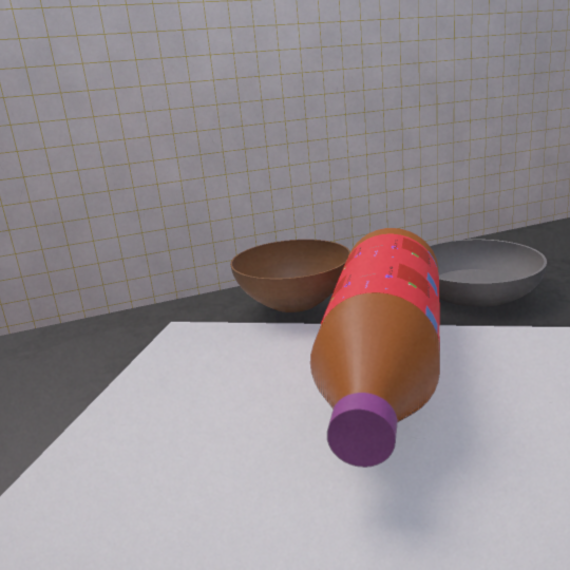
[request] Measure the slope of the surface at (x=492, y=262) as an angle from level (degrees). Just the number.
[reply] 47
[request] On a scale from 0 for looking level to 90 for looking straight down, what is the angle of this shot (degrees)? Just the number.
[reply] 21
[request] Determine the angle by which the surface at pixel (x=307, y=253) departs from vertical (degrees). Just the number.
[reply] 23
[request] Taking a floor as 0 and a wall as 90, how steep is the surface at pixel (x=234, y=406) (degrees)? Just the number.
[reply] 0
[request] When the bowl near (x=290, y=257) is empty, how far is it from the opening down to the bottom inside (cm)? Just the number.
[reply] 4
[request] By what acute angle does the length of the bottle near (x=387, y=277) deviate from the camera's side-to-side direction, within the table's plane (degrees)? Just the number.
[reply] 77
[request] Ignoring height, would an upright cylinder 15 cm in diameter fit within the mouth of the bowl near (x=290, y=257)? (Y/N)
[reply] N
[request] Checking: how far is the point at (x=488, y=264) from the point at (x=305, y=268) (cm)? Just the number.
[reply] 16
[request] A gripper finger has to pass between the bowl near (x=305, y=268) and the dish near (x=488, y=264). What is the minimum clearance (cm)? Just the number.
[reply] 5
